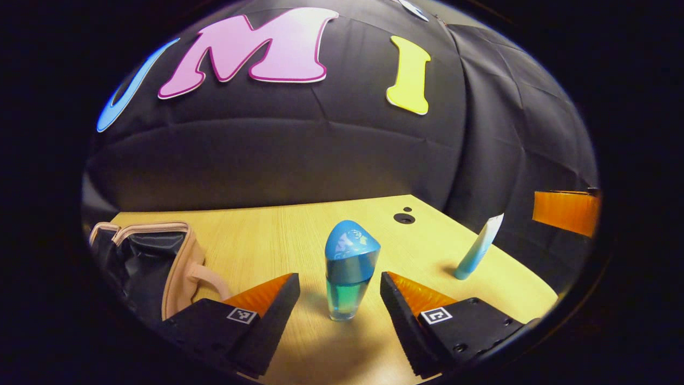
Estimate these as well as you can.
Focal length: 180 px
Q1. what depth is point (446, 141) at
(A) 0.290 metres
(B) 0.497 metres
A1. B

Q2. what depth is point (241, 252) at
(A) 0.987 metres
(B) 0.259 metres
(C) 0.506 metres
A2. B

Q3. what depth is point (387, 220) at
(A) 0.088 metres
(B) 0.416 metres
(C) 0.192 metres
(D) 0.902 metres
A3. B

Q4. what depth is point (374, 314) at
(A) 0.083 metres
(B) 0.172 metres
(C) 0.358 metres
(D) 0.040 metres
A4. B

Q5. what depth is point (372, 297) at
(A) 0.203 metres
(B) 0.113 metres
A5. A

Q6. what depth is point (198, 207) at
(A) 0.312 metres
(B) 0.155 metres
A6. A

